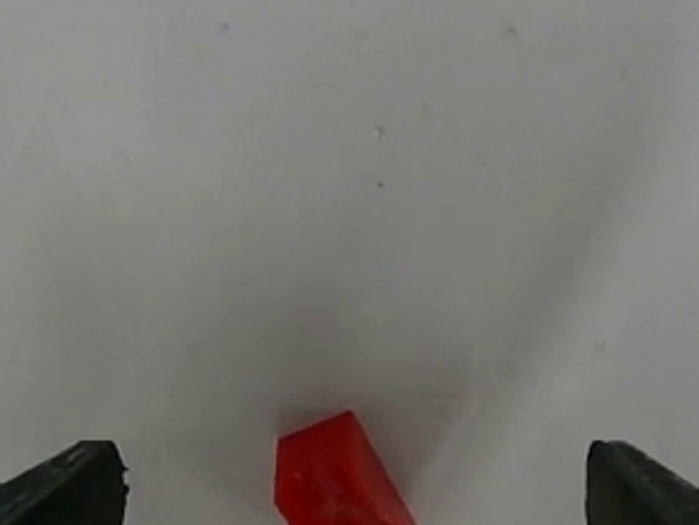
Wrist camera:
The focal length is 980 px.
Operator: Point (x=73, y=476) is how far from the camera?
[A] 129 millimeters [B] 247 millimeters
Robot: A
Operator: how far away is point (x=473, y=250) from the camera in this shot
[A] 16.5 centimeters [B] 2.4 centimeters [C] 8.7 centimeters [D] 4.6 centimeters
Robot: A
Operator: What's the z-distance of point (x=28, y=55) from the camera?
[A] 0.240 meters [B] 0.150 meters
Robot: B
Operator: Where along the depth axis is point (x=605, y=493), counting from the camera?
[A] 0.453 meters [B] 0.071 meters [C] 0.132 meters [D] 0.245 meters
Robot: C
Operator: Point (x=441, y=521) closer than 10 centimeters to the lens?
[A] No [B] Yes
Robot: A
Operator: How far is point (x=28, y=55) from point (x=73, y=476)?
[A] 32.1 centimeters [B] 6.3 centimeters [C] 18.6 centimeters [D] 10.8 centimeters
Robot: B
